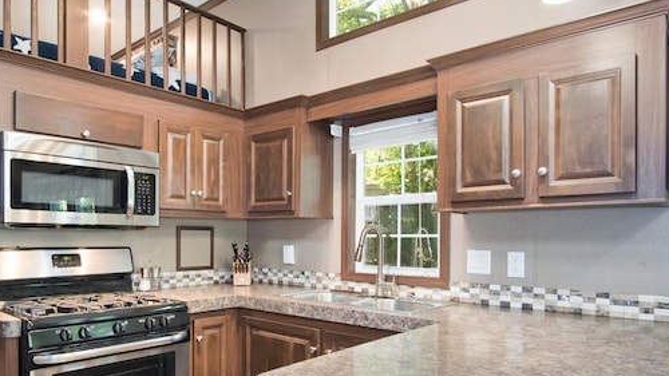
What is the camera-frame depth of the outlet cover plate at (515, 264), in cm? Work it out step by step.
Edges: (515, 251), (515, 278)
Real span across the line of sight ≈ 13.3 cm
Span in the image = 278 - 251 = 27 px
Focal length ≈ 470 px
Distance = focal length · real span / span in the image = 470 · 13.3 / 27 = 231.5 cm
